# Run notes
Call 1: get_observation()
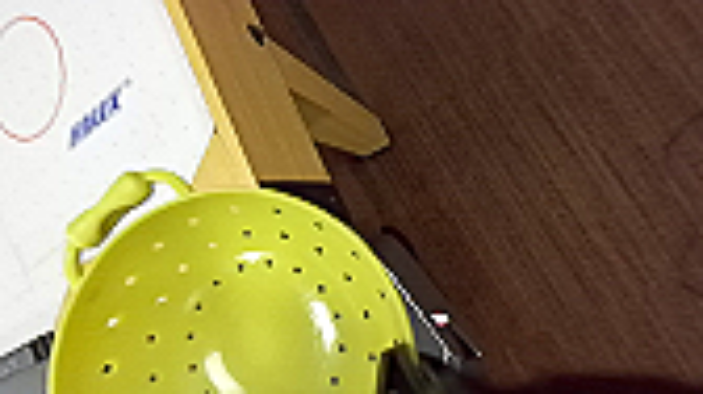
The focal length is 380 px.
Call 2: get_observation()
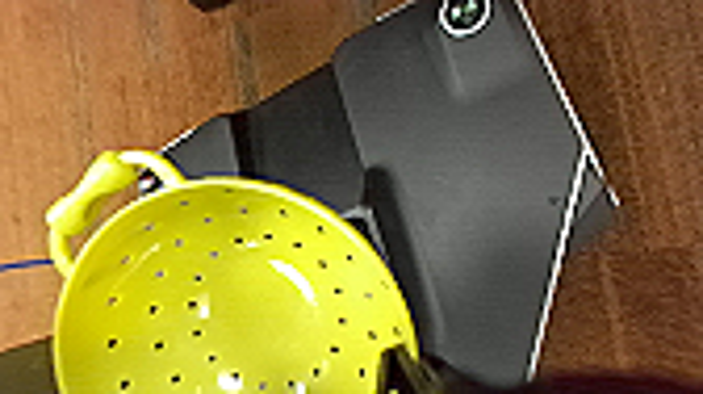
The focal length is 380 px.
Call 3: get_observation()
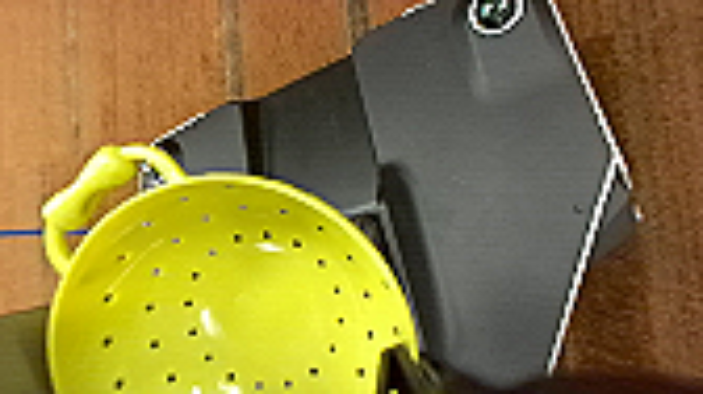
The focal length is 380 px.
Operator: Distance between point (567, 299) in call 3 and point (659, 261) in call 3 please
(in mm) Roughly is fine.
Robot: 328 millimeters.
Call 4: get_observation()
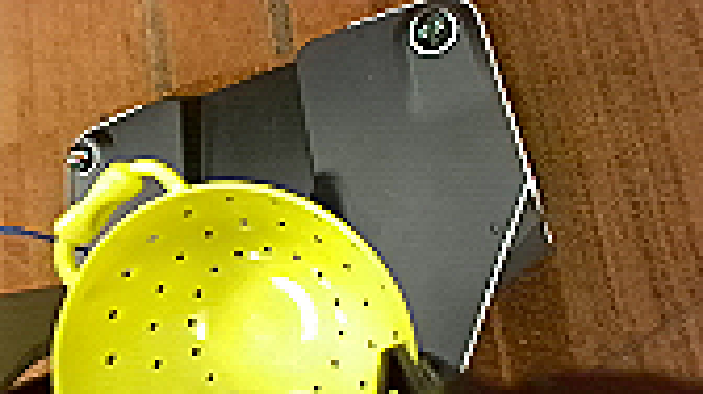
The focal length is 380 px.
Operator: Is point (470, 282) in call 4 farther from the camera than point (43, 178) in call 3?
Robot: No.
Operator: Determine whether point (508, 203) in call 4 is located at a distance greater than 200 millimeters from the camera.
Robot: Yes.
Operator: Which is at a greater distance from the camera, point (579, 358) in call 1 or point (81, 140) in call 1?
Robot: Point (579, 358) in call 1.
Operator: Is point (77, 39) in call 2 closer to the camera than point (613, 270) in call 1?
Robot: No.
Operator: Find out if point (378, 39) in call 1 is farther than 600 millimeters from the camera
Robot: Yes.
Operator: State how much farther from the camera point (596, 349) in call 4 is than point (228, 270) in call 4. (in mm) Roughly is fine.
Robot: 434 millimeters.
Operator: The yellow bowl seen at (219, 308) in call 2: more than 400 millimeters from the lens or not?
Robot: No.
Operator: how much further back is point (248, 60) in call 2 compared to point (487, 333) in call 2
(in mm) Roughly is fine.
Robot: 502 millimeters.
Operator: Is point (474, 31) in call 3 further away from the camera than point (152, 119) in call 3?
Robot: No.
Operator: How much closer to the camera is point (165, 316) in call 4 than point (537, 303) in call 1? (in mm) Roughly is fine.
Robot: 772 millimeters.
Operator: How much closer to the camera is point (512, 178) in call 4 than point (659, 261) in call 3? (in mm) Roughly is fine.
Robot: 180 millimeters.
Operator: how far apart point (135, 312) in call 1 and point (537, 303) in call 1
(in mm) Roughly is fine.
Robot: 950 millimeters.
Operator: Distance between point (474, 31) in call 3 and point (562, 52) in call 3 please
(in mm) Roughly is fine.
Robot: 94 millimeters.
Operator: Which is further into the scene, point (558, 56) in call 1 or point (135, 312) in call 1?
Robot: Point (558, 56) in call 1.
